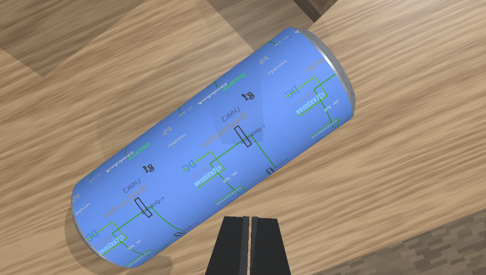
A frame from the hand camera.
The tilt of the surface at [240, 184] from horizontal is 49 deg.
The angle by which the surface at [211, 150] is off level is 0 deg.
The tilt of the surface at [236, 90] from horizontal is 34 deg.
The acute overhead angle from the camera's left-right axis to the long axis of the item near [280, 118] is 36 deg.
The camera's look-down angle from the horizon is 86 deg.
